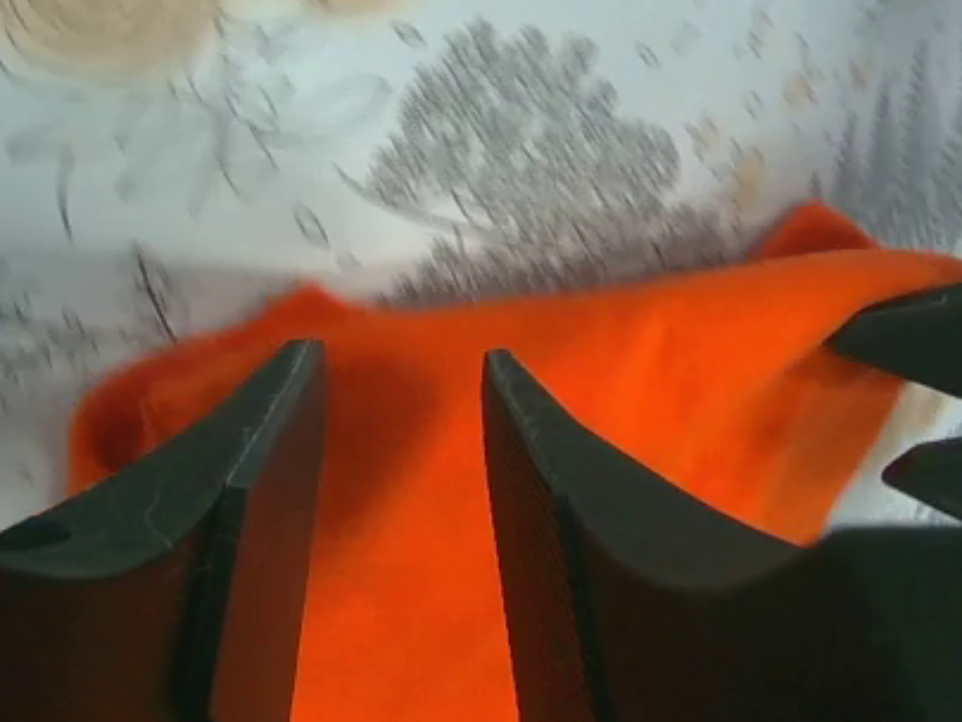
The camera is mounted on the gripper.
Query: Suppose the floral cloth located at (108,5) gets bumped leftward in the photo. Does that move it toward the centre?
Result: no
Query: Would a gripper nudging the orange cloth located at (699,374) straight to the image's vertical midline push it left or right?
Result: left
Query: Which way does the floral cloth located at (108,5) travel if it's shoved inward, toward the photo's middle, left or right?
Result: right
